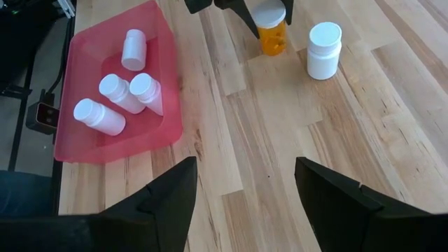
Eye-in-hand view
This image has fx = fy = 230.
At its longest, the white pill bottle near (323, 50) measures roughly 7.6 cm.
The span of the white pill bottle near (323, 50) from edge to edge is 3.9 cm.
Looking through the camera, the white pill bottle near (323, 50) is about 26.5 cm away.
